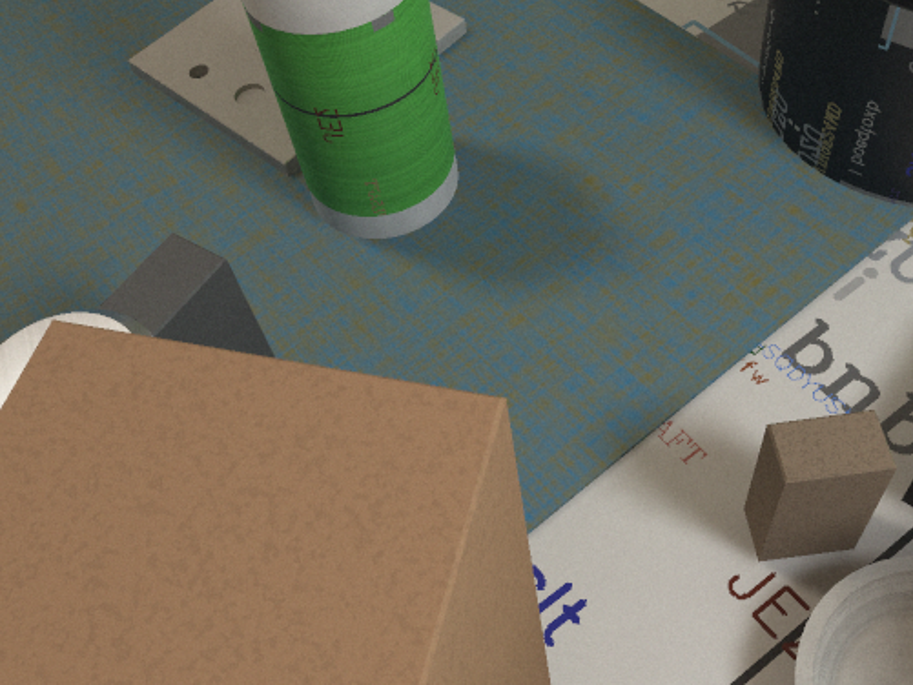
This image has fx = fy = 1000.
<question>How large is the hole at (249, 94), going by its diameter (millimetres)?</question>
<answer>15</answer>
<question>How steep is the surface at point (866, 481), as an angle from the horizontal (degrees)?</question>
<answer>90</answer>
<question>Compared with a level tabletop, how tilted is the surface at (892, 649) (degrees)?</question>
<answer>0</answer>
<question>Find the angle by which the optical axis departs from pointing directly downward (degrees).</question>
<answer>35</answer>
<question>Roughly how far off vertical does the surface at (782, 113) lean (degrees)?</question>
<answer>1</answer>
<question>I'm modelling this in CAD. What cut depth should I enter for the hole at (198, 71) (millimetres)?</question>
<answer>6</answer>
